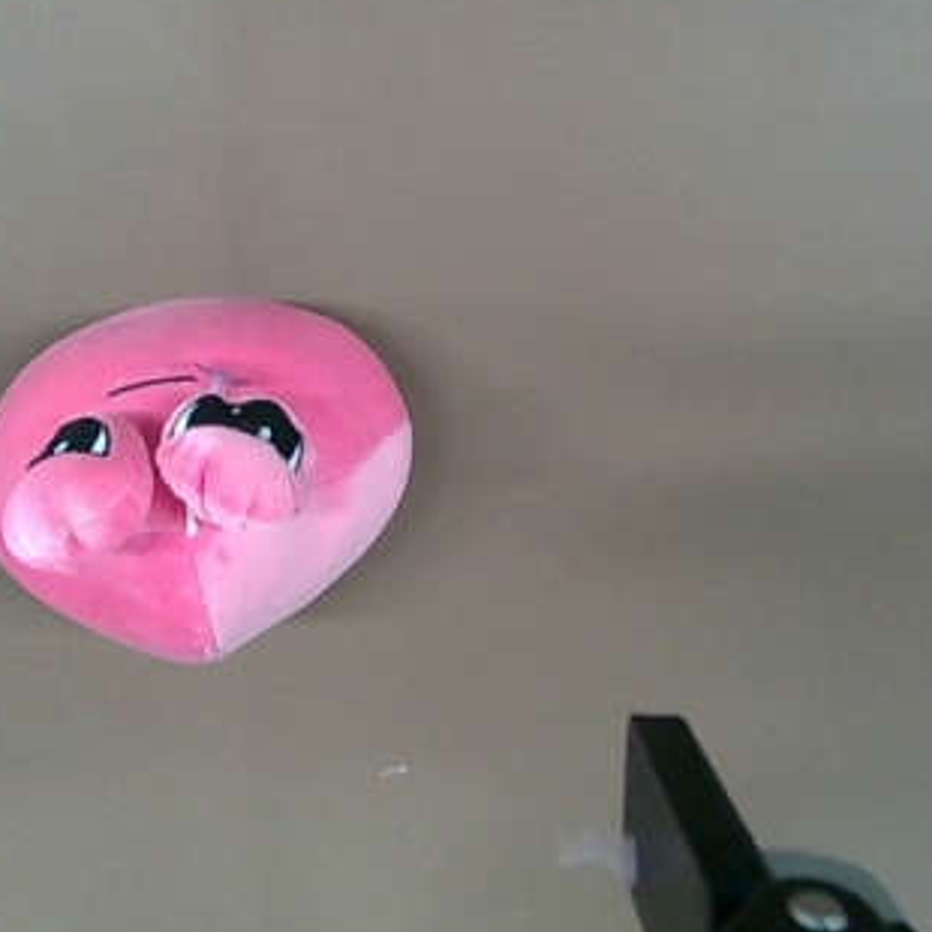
Would the centre of the photo get closer to the toy if the toy were nudged slightly rightward?
yes
Would cropping away the left half of this picture keep the toy in view?
no
